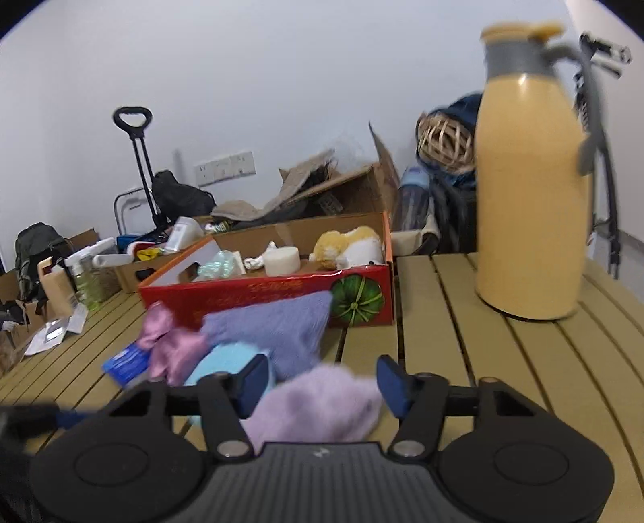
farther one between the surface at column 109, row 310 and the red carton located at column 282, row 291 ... surface at column 109, row 310
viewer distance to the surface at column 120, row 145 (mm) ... 1001
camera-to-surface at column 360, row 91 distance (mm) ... 820
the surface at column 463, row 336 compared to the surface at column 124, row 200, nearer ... surface at column 463, row 336
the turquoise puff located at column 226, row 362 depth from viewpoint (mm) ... 238
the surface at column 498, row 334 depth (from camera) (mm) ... 257
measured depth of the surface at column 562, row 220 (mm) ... 208
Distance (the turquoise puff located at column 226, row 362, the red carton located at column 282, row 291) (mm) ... 97
